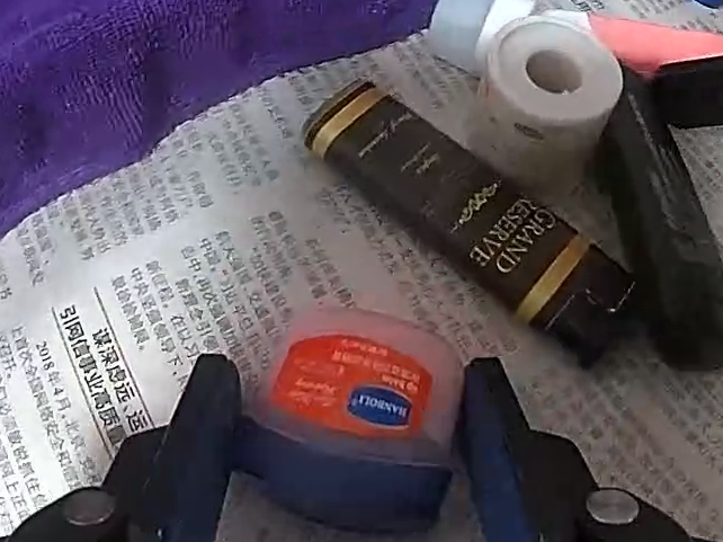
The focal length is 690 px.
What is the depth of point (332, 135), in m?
0.15
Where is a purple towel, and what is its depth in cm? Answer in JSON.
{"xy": [154, 6], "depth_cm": 12.8}
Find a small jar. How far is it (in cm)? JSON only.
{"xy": [359, 411], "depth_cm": 10.4}
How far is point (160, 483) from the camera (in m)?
0.08
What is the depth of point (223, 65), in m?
0.15
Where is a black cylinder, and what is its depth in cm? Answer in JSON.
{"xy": [680, 254], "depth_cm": 13.0}
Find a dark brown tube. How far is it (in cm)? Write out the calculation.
Position in the image: (472, 220)
Edges: (327, 103), (625, 336)
Size in the image = √((625 − 327)² + (336 − 103)²) = 378 px
Physical size ≈ 7.9 cm
Distance from the camera = focal length × physical size / size in the image = 690 × 7.9 / 378 = 14.4 cm
